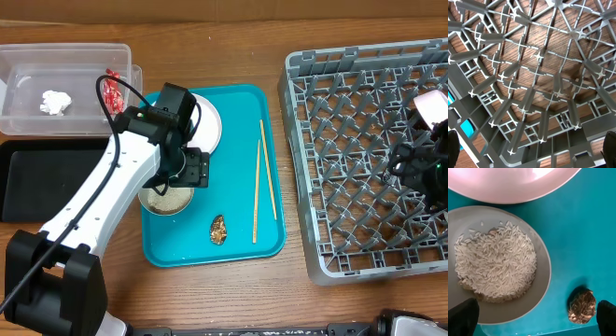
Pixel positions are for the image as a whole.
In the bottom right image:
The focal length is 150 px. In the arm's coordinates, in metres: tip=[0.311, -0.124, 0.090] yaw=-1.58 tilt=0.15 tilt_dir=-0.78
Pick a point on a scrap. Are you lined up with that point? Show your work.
Scrap: at (582, 306)
Going straight down, the gripper lands at: (530, 257)
Gap right in the image ≈ 0.065 m
Gap up in the image ≈ -0.064 m
Image right, in the arm's axes = (cos(yaw), sin(yaw)) = (cos(-1.58), sin(-1.58)) = (-0.009, -1.000)
Image up, in the arm's axes = (-sin(yaw), cos(yaw)) = (1.000, -0.009)
Move = gap right · image right + gap up · image up = 0.065 · (-0.009, -1.000) + (-0.064) · (1.000, -0.009) = (-0.065, -0.064) m
Target = tip + move = (0.311, -0.124) + (-0.065, -0.064) = (0.246, -0.188) m
Distance to move = √((-0.065)² + (-0.064)²) = 0.091 m
Lined up (within 0.02 m)? 0.091 ≥ 0.02, so no
